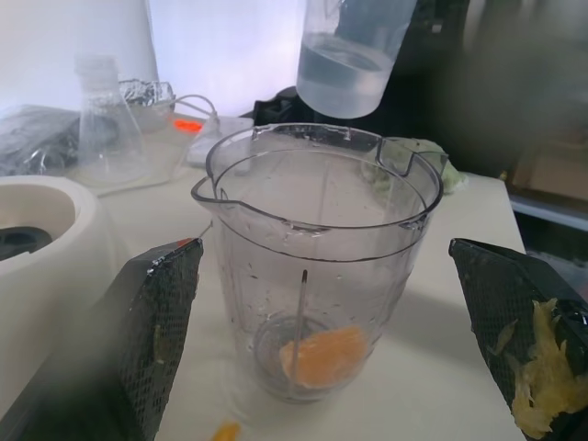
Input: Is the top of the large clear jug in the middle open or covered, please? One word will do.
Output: Open
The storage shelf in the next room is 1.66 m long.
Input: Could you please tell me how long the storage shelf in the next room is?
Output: 1.66 m
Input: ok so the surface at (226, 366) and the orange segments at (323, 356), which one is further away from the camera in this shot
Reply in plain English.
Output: The surface at (226, 366) is deeper.
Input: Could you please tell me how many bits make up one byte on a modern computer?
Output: Eight bits
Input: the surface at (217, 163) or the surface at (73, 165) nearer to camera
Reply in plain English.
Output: The surface at (217, 163) is closest.
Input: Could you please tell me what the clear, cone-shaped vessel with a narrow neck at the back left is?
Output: It looks like a conical laboratory flask.
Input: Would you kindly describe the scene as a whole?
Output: A clear jug with a pouring lip stands on a pale table between two dark gripper fingers, with an orange piece lying at its bottom. Another clear container holding some liquid is above and behind it, and a white rounded object is on the left. Various other items are on the table in the background, and there is yellowish pulp on the right finger.
